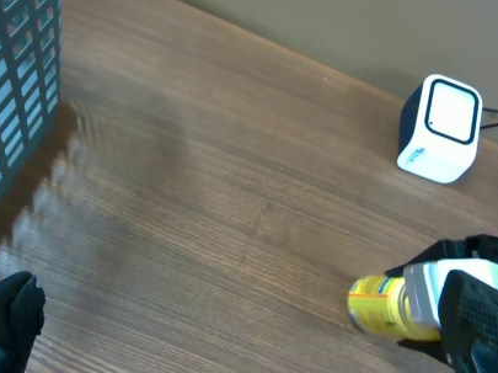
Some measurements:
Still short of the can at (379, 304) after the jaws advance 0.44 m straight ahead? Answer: no
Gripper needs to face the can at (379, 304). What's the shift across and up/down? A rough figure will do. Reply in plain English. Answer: 0.13 m to the right and 0.21 m down in the gripper frame.
